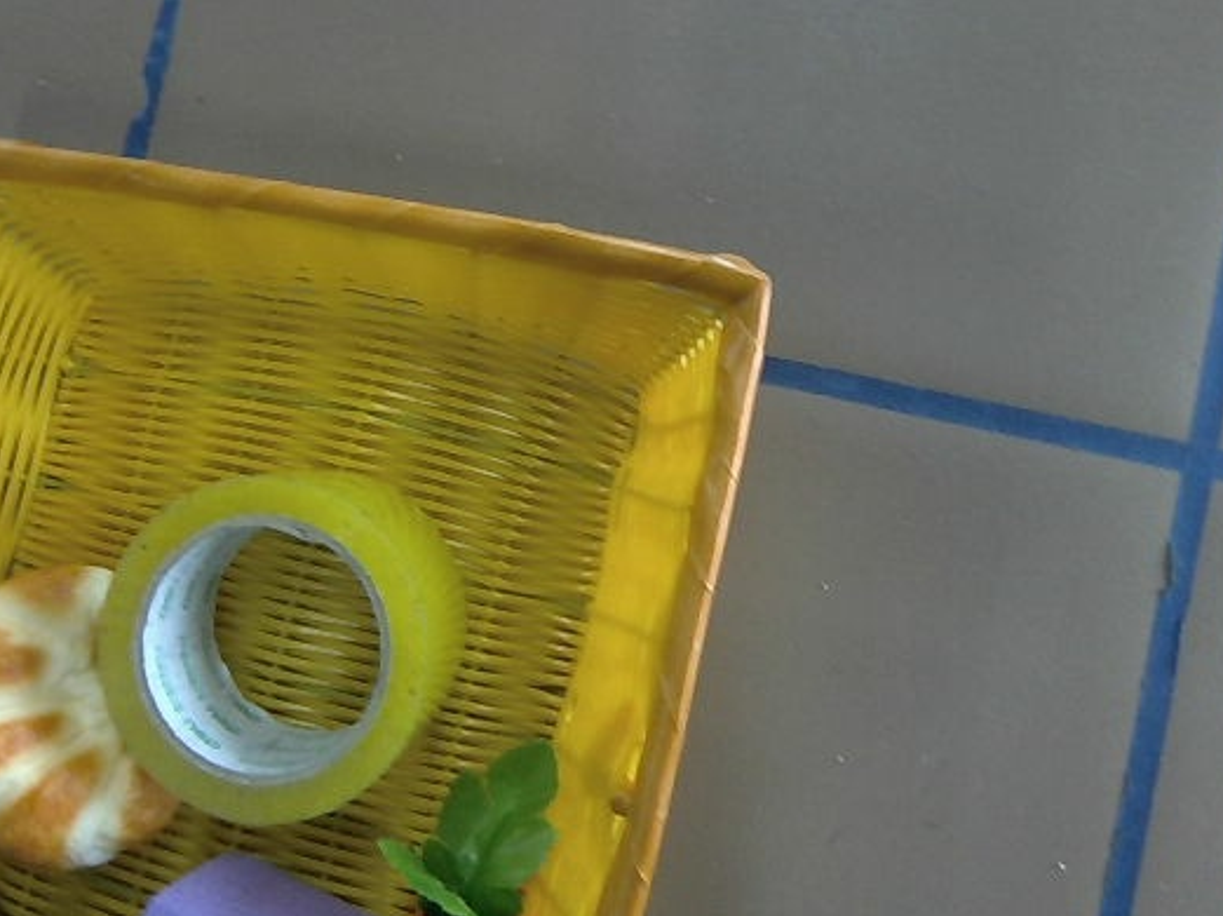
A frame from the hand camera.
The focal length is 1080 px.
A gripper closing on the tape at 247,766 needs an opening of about 0.107 m.
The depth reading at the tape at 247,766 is 0.341 m.
